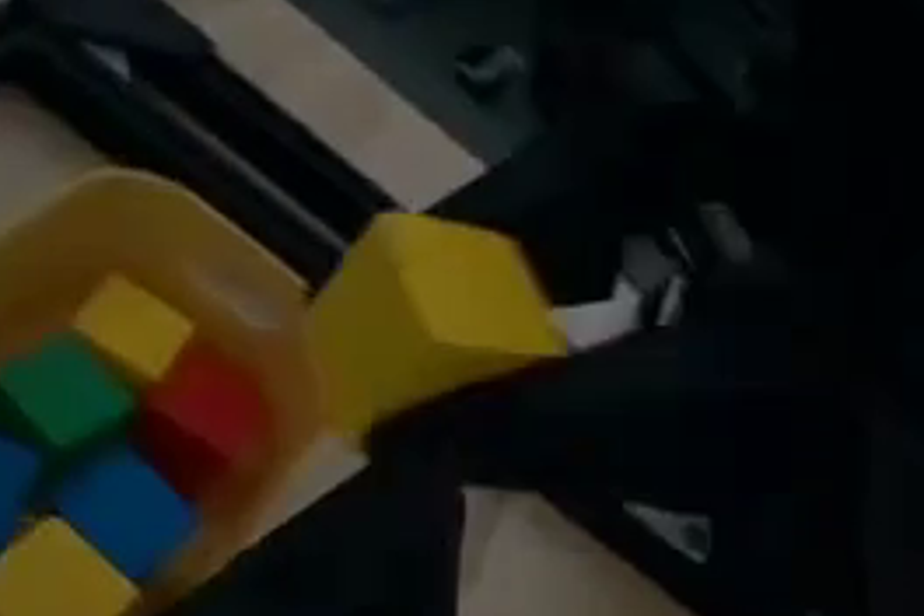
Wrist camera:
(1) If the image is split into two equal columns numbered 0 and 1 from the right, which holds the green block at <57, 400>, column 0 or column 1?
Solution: Column 1.
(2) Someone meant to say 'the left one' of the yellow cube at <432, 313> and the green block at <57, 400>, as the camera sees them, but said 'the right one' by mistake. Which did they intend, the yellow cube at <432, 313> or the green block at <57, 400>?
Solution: The green block.
